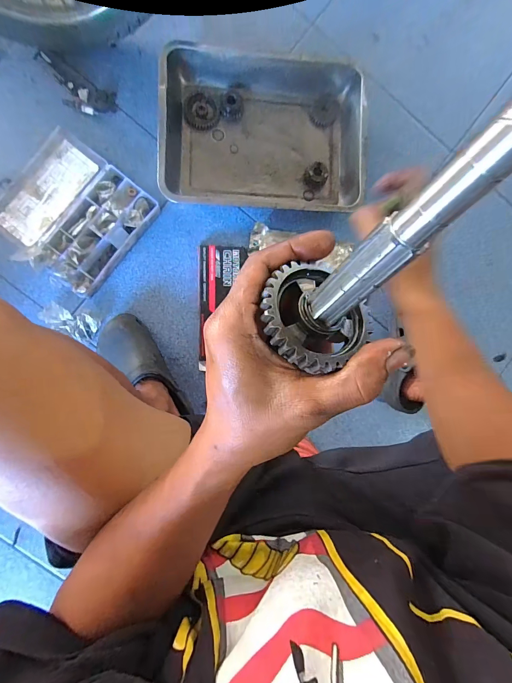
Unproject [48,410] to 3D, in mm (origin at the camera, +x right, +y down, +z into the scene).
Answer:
(-135, 45, 213)

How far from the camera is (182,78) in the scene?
62.6 cm

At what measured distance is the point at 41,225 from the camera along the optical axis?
0.610 metres

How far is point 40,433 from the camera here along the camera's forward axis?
0.684 feet

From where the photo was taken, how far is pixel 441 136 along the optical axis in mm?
692

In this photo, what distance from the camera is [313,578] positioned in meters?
0.232

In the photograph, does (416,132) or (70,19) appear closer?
(70,19)

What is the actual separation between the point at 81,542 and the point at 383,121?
886mm

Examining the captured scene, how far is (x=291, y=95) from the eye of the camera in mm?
683

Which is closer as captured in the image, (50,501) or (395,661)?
(395,661)

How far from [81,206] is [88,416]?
522mm

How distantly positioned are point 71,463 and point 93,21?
2.537 ft

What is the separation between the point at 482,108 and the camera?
704 millimetres

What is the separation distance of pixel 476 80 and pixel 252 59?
1.614ft

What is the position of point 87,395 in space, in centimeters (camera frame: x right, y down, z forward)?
(-12.2, 3.9, 23.6)

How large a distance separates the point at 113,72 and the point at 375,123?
54.5 centimetres

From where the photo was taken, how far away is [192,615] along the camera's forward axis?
0.835 ft

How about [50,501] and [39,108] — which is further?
[39,108]

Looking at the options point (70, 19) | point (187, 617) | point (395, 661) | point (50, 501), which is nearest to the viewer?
point (395, 661)

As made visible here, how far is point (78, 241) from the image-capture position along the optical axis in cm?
60.0

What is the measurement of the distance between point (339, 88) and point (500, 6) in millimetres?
435

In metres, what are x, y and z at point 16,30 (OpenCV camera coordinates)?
(-0.428, -0.556, 0.584)

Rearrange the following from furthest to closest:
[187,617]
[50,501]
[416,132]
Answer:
1. [416,132]
2. [187,617]
3. [50,501]
